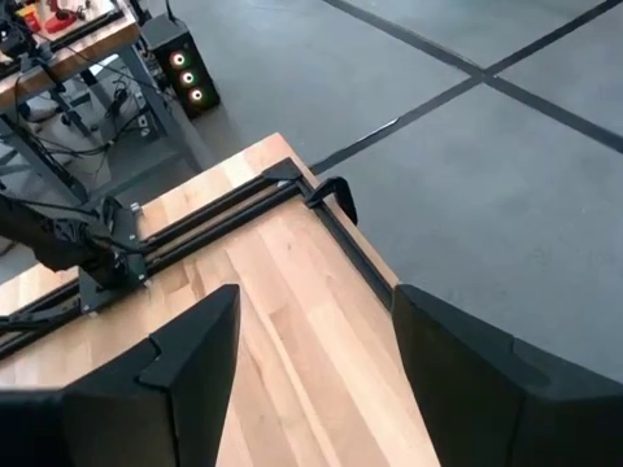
Weighing point (317, 295) against point (558, 108) for camera distance, the nearer is point (317, 295).
A straight line from point (317, 295) to point (558, 108) would be 179 cm long.
Point (605, 251) has a depth from the camera of 145 cm.
In camera coordinates, point (46, 166) has a depth of 177 cm.
Of point (530, 327) and point (103, 103), the one sitting further away is point (103, 103).
From the lens, point (100, 173) is about 216 cm away.
Point (103, 103) and point (530, 327) are 269 cm apart.
